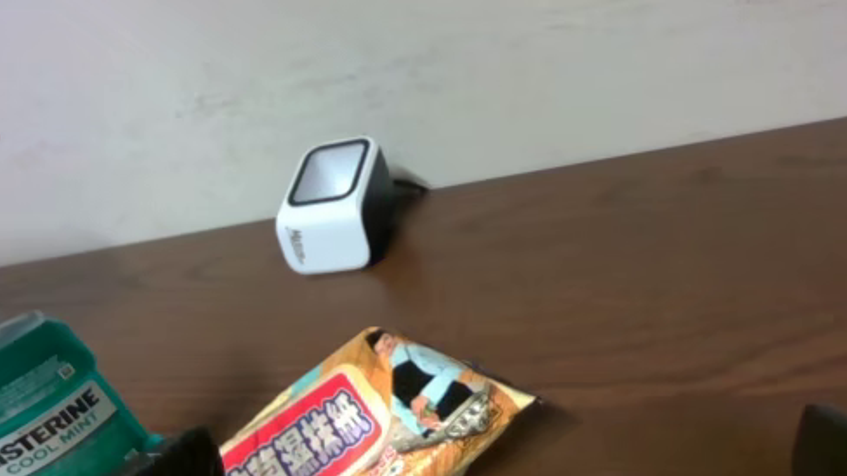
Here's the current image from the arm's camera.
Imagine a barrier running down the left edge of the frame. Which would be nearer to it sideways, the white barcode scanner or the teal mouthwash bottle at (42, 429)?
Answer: the teal mouthwash bottle
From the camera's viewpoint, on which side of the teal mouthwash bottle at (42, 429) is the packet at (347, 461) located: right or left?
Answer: right
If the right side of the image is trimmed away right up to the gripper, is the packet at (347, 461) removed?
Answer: no
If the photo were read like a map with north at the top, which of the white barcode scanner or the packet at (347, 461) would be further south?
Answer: the packet
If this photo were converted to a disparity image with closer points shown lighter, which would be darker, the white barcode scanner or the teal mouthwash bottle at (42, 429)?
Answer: the white barcode scanner
